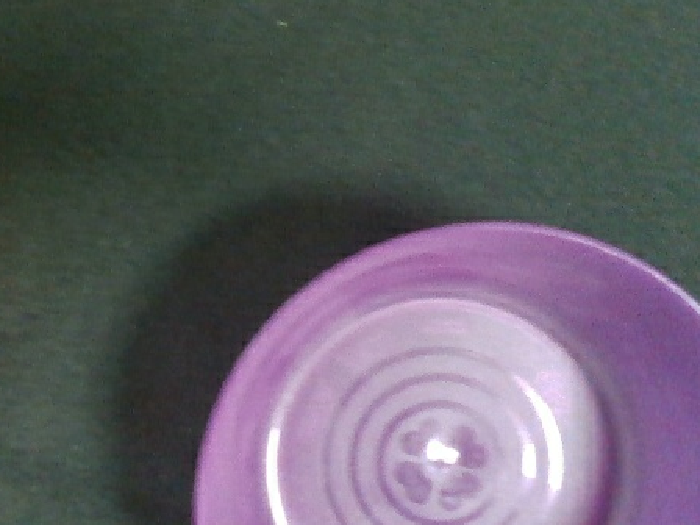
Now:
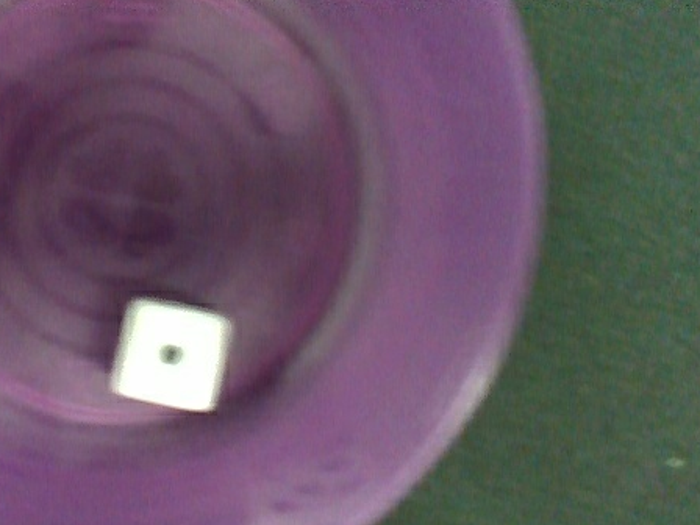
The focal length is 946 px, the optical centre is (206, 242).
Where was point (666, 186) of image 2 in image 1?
out of view
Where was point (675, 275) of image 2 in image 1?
out of view
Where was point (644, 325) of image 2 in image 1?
out of view
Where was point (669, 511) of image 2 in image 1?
out of view
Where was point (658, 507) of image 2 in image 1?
out of view
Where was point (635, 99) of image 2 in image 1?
out of view
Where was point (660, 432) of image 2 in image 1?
out of view
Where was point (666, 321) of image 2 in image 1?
out of view
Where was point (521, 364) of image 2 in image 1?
out of view
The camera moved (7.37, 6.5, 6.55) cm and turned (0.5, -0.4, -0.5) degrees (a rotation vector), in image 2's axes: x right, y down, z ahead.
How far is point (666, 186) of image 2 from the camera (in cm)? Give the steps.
Same point in image 1: out of view, so can't triangulate
Estimated depth ≈ 17.0 cm
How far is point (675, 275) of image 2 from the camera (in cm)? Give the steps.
Same point in image 1: out of view, so can't triangulate
Estimated depth ≈ 17.0 cm
